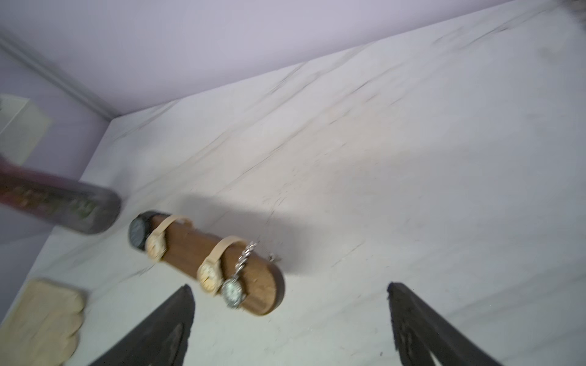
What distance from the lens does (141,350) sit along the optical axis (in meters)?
0.063

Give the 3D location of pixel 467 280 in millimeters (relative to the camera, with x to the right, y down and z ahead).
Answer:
(196, 104, 225)

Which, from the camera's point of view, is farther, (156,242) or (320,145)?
(320,145)

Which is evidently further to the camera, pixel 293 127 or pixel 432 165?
pixel 293 127

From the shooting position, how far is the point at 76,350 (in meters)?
0.355

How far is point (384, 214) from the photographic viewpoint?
0.926 feet

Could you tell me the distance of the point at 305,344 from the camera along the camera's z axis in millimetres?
249

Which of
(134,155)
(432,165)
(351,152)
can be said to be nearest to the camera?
(432,165)

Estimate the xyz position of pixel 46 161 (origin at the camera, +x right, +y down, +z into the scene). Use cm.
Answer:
(-67.0, -4.3, 56.5)

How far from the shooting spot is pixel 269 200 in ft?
1.155

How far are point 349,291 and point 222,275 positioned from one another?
0.155m

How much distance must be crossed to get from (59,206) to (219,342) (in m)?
0.386

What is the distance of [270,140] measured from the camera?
41.0 centimetres

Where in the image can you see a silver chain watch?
[233, 289]

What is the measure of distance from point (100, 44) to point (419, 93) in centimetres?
73.6

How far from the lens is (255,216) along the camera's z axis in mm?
348

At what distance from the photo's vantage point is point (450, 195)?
0.265 meters

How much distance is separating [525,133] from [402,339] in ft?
1.105
